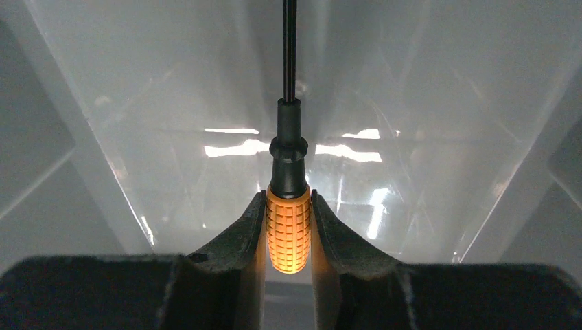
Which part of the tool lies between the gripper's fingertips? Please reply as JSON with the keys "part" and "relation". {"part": "orange textured handle", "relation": "between the gripper's fingertips"}
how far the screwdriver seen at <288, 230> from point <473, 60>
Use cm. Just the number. 11.0
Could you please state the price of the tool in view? The photo cannot show its price.
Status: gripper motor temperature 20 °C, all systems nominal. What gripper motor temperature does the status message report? The reported gripper motor temperature is 20 °C.
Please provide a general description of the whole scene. Two dark gripper fingers meet at an orange, textured handle with a black collar and a thin dark shaft. Behind it is a smooth, pale grey surface with bright reflections and light scuff marks, bordered by sloping grey areas on either side.
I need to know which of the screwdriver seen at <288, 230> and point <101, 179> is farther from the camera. point <101, 179>
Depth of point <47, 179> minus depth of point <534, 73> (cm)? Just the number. 2.1
